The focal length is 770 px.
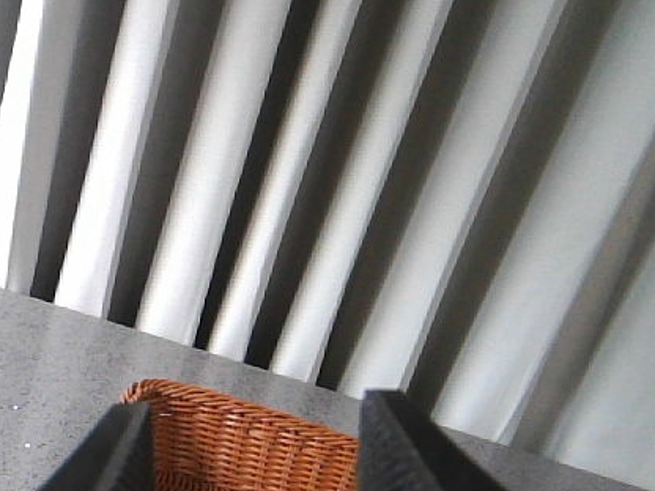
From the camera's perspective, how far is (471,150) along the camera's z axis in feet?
2.341

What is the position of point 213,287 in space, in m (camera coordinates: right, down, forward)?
(-0.115, 0.042, 0.771)

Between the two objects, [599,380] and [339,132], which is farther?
[599,380]

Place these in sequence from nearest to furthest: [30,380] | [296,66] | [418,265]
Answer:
[30,380] < [296,66] < [418,265]

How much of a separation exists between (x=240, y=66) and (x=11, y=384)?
337 millimetres

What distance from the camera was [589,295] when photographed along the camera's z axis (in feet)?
2.512

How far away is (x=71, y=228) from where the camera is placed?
78.0cm

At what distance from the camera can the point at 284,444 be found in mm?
567

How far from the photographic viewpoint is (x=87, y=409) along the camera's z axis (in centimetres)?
61.4

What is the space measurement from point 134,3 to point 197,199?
18.5 centimetres

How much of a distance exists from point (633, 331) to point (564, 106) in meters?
0.237

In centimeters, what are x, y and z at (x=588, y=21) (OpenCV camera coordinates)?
(22.5, -19.5, 69.6)

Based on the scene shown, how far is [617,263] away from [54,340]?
539mm

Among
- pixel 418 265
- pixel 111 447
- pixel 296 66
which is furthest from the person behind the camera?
pixel 418 265

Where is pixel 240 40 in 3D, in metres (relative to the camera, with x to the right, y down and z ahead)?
(-0.078, -0.184, 0.690)

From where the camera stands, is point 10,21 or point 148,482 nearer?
point 148,482

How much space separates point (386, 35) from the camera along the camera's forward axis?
27.26 inches

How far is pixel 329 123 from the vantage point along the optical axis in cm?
71.8

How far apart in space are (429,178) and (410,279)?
101 millimetres

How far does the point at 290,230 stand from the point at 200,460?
0.259 meters

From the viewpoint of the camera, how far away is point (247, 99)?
705 millimetres

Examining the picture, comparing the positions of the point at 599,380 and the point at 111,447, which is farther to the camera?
the point at 599,380

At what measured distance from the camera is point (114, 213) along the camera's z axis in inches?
28.99
